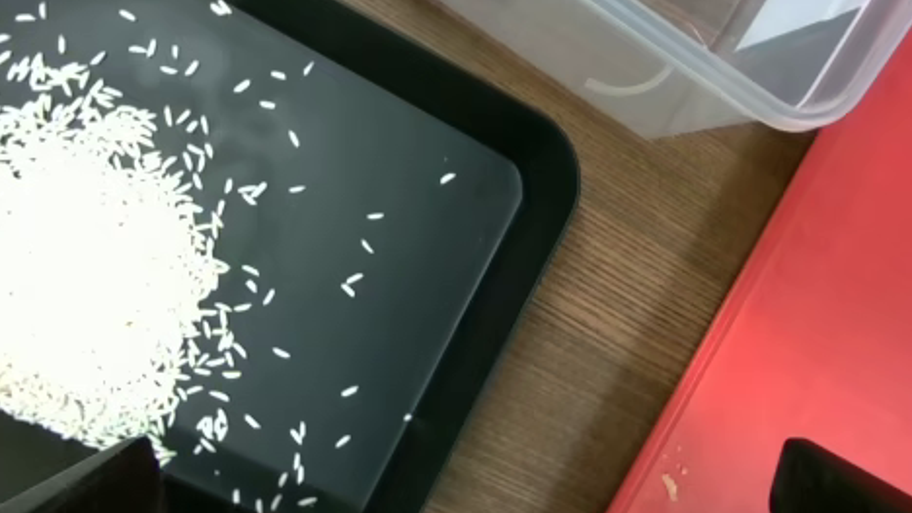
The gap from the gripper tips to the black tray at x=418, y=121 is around 17.1 centimeters.
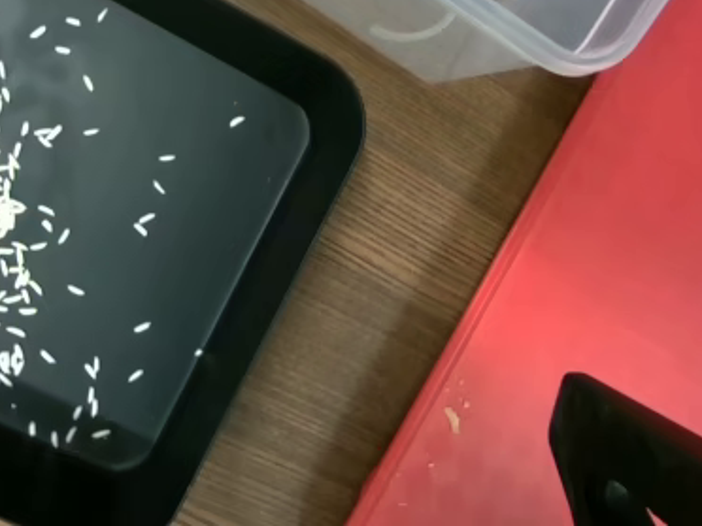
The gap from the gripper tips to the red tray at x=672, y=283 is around 26.4 centimeters.
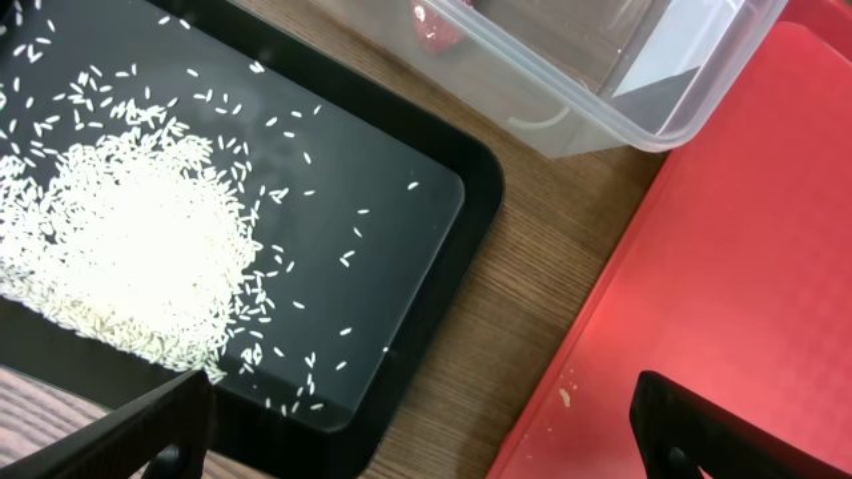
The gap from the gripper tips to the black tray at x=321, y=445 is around 16.8 centimeters.
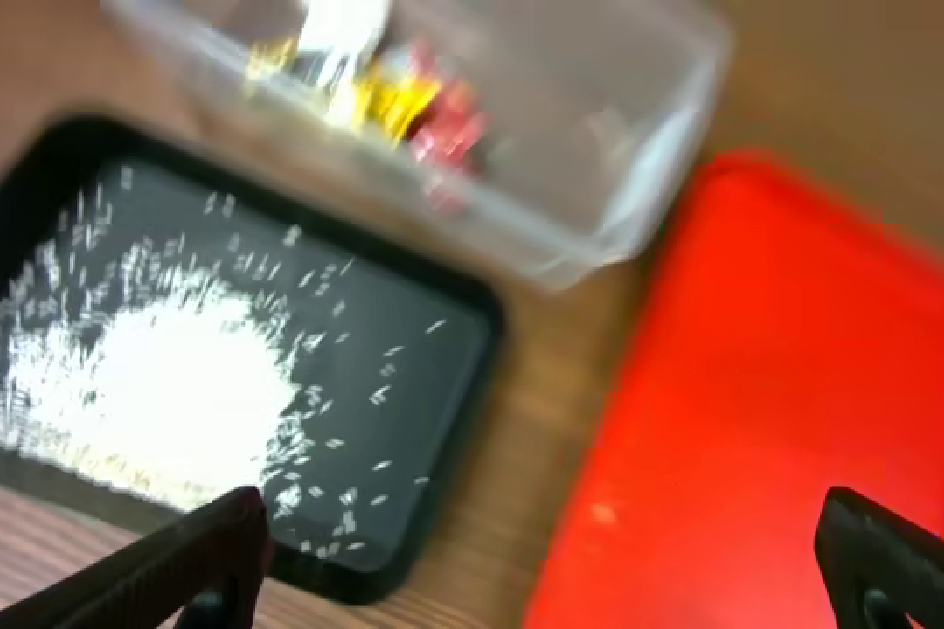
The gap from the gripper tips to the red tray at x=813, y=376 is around 37.8 centimeters.
